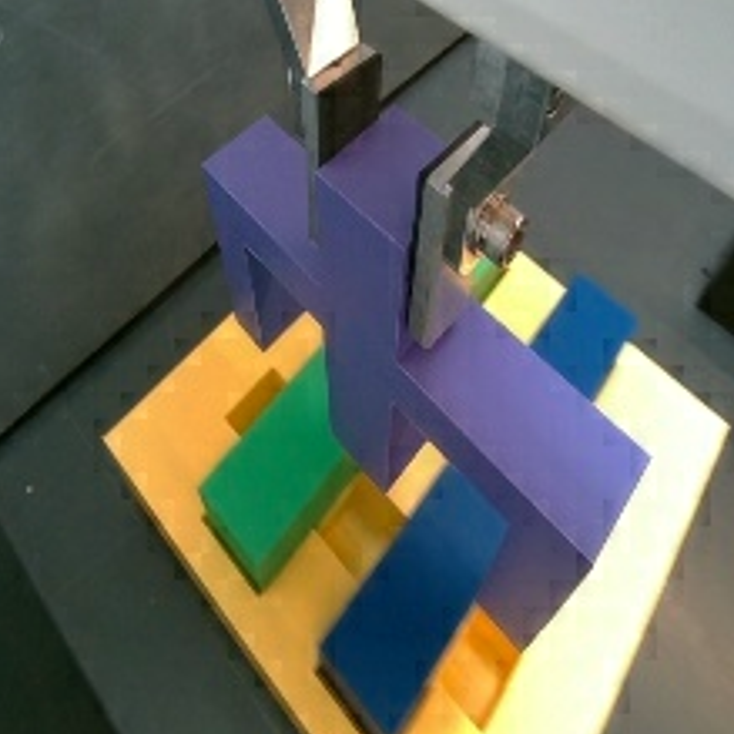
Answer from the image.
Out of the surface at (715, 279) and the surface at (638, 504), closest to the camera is the surface at (638, 504).
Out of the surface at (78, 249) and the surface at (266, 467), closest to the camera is the surface at (266, 467).
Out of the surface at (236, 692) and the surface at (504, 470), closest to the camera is the surface at (504, 470).
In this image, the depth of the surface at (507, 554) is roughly 154 millimeters.
